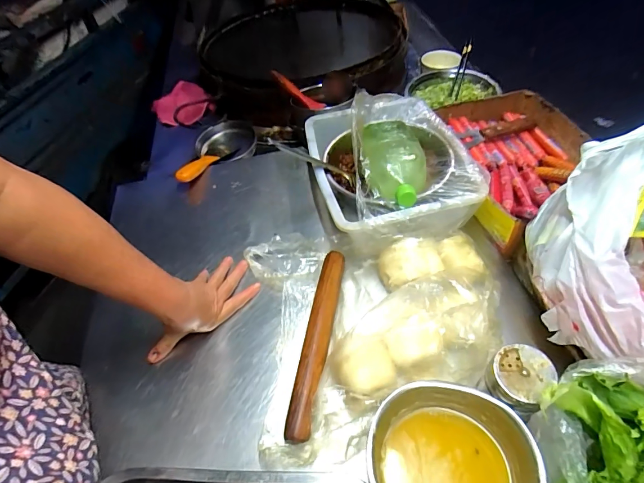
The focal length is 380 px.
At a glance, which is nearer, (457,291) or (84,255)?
(84,255)

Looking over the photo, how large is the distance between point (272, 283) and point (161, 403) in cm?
22.2

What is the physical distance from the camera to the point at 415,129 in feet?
2.324

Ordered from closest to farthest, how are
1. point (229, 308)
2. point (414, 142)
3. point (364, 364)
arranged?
point (364, 364)
point (229, 308)
point (414, 142)

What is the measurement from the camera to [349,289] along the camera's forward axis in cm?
56.9

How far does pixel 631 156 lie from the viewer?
40.1 cm

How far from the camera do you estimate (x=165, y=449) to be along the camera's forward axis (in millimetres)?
469

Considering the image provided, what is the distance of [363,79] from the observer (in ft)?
3.221

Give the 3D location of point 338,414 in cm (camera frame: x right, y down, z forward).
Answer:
(2.1, 20.8, 45.0)

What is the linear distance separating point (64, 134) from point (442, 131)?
1.625m

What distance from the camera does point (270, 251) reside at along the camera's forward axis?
63.5 centimetres

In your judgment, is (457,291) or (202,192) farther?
(202,192)

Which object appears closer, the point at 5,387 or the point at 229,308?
the point at 5,387

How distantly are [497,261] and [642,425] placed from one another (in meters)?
0.310

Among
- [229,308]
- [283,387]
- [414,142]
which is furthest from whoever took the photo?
[414,142]

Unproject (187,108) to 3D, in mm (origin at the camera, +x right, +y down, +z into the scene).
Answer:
(-363, -361, 1039)

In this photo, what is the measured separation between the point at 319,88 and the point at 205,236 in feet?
1.477

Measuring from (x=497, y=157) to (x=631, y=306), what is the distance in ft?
1.470

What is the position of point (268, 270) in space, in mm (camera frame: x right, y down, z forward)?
(-86, 48, 622)

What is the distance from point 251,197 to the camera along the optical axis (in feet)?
2.512

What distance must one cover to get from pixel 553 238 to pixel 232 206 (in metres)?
0.555

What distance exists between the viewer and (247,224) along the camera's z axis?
705 millimetres

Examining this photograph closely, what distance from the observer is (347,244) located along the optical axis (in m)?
0.591
